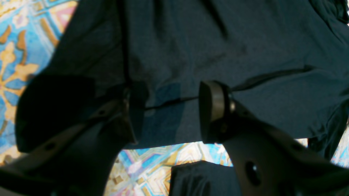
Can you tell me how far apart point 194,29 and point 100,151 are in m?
0.147

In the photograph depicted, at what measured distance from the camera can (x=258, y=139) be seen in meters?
0.067

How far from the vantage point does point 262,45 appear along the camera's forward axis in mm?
189

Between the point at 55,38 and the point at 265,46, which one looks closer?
the point at 55,38

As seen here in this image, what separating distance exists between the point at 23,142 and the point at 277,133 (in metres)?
0.169

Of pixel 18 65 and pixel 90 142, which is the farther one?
pixel 18 65

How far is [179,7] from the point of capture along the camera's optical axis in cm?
15.2

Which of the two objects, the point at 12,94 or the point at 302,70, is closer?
the point at 12,94

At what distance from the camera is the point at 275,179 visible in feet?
0.193

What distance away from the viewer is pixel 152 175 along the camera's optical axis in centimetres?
16.1

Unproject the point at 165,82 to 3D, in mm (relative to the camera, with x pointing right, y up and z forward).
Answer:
(-12, 18, 155)

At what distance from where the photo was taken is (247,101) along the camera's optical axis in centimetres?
17.9

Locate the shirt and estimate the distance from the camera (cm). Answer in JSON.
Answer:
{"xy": [218, 49], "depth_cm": 17.4}

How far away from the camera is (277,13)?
0.679ft

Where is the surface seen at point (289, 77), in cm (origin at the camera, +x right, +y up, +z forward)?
(15.3, 3.1, 20.2)

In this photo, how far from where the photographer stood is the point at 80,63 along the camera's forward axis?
0.124 meters

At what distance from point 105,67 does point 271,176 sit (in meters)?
0.136

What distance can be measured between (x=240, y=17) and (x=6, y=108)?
246 mm
